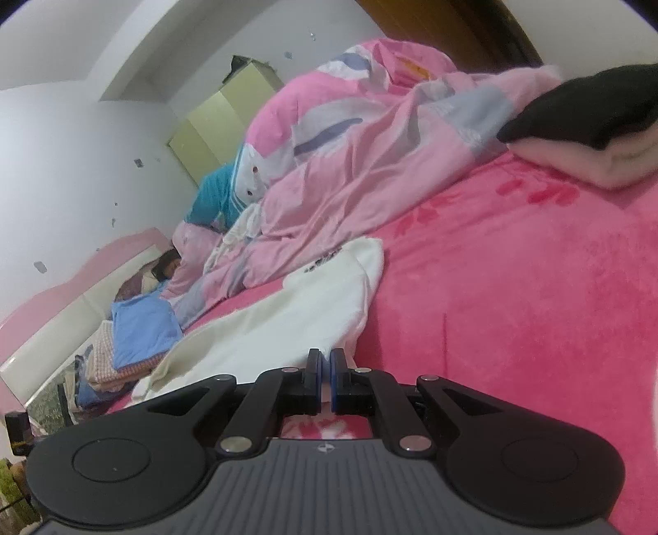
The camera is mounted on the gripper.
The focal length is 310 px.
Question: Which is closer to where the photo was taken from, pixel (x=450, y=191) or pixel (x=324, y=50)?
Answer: Pixel (x=450, y=191).

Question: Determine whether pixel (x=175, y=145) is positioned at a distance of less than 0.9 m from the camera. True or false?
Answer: False.

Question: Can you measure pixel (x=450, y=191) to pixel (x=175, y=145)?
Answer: Roughly 2.527 m.

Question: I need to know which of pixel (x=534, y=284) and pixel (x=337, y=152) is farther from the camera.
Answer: Pixel (x=337, y=152).

